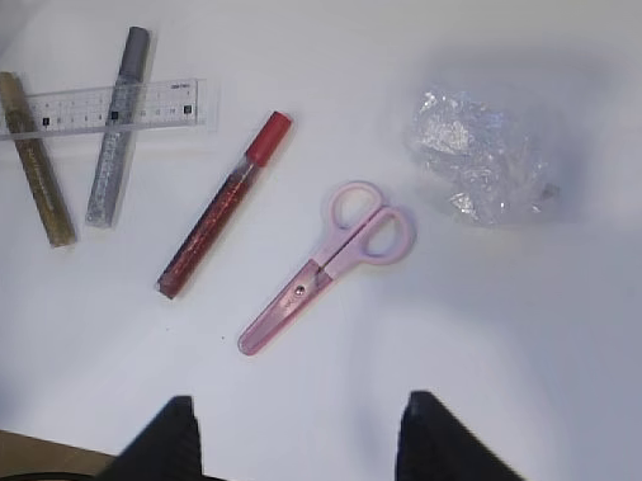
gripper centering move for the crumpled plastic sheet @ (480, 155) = Right: 9.7 cm; up: 0.1 cm
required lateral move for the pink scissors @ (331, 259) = Right
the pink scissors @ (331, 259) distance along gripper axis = 23.0 cm
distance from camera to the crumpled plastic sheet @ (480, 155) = 31.3 cm
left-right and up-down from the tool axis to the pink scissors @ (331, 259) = Right: 2.6 cm; down: 6.4 cm
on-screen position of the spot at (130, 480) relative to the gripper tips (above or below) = Below
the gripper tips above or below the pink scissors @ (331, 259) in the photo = Below
